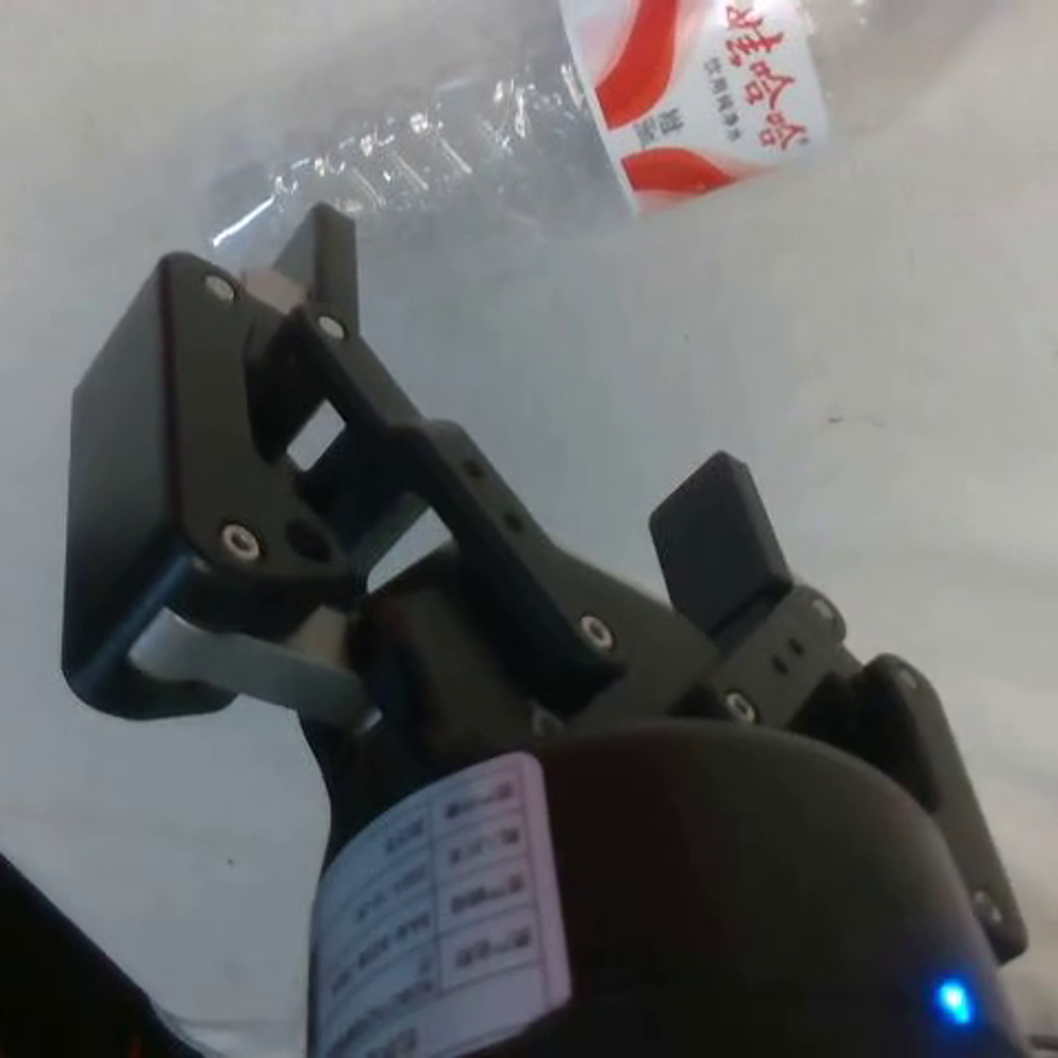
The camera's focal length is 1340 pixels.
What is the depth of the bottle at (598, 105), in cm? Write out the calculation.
Real size ≈ 19.0 cm
Edges: (246, 142), (938, 70)
Size in the image = √((938 - 246)² + (142 - 70)²) = 696 px
Depth = focal length × real size / size in the image = 1340 × 19.0 / 696 = 36.6 cm
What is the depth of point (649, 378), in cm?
43.8
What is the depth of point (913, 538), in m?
0.472
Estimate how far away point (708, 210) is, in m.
0.394
